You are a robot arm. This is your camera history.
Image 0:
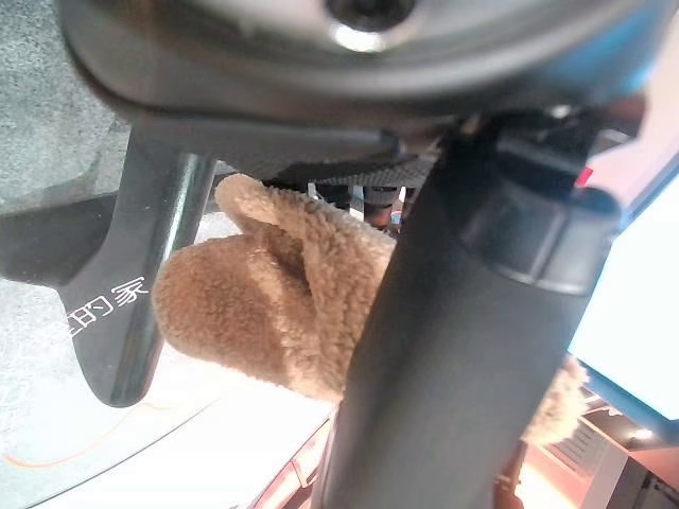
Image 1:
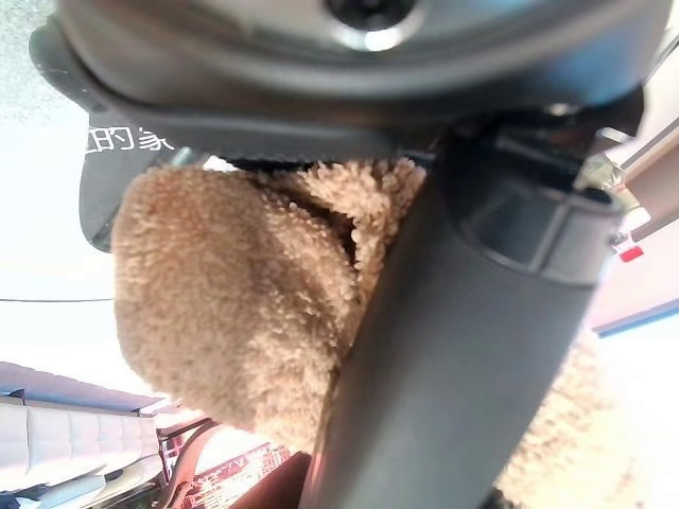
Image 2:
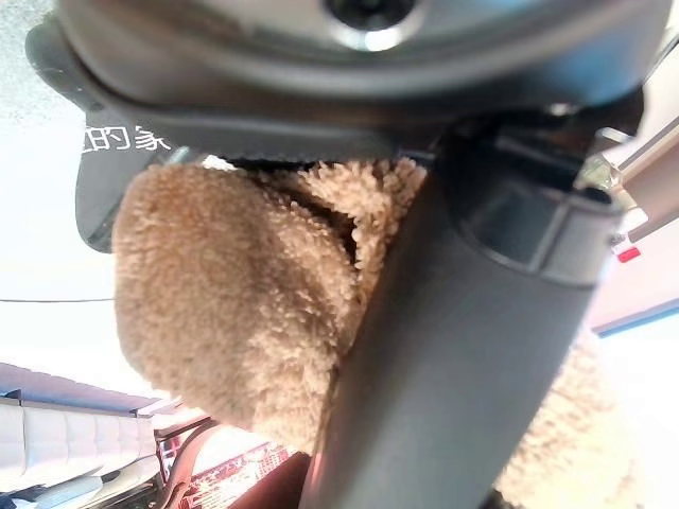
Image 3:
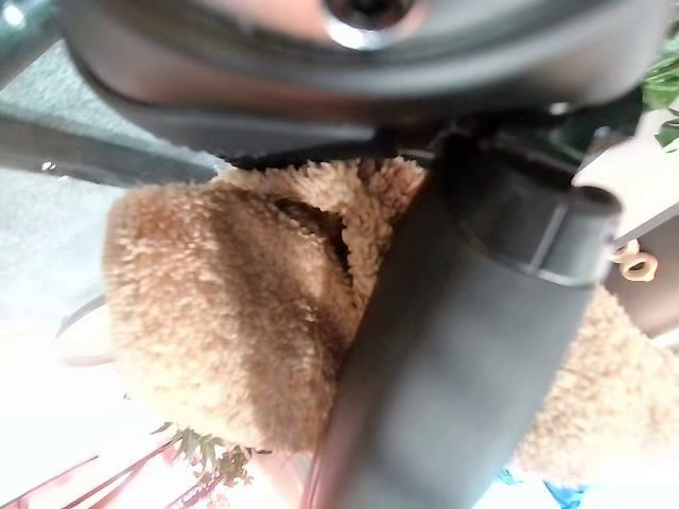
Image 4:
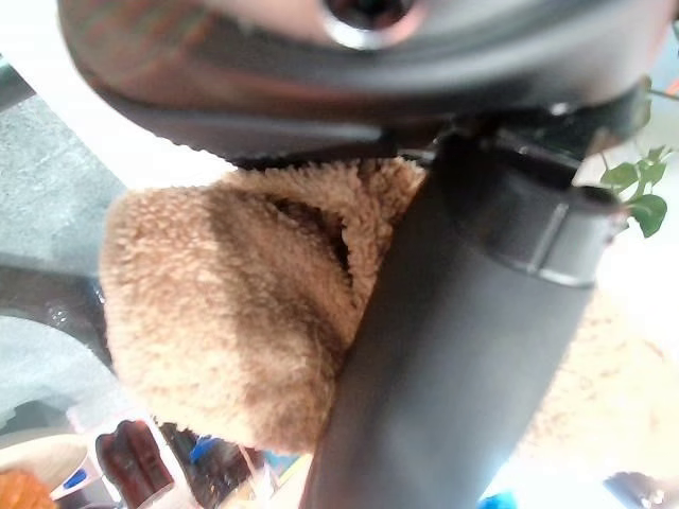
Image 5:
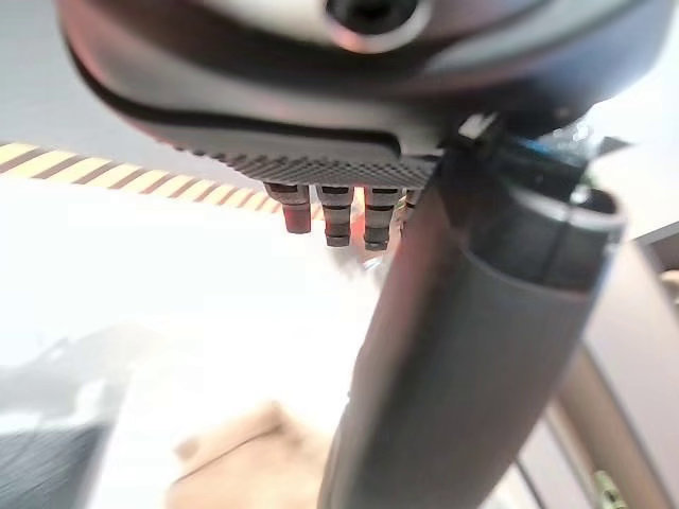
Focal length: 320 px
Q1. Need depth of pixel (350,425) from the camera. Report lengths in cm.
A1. 6.7 cm

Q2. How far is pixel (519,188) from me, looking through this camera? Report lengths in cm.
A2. 4.6 cm

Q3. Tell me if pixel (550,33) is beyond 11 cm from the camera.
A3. no

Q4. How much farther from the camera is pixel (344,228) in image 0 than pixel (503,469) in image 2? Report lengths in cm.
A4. 2.1 cm

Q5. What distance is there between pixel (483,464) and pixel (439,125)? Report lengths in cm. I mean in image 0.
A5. 6.1 cm

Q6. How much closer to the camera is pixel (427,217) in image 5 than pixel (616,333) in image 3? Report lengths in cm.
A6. 2.3 cm

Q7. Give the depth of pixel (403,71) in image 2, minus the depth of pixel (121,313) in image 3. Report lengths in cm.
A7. -3.5 cm

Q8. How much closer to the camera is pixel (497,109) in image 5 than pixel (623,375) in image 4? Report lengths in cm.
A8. 2.6 cm

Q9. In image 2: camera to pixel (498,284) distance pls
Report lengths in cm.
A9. 4.9 cm

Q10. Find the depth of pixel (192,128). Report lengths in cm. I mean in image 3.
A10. 6.0 cm

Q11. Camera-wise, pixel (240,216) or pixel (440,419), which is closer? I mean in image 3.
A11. pixel (440,419)

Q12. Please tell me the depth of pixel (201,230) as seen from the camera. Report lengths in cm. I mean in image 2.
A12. 7.0 cm

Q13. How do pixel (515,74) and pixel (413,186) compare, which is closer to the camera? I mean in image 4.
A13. pixel (515,74)

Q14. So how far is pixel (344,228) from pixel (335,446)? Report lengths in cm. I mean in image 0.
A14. 5.3 cm

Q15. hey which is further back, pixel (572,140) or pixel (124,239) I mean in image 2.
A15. pixel (124,239)

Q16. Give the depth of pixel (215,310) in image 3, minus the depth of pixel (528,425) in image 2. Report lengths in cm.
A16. 2.4 cm

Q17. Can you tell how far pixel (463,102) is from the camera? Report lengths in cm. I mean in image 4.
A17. 5.3 cm

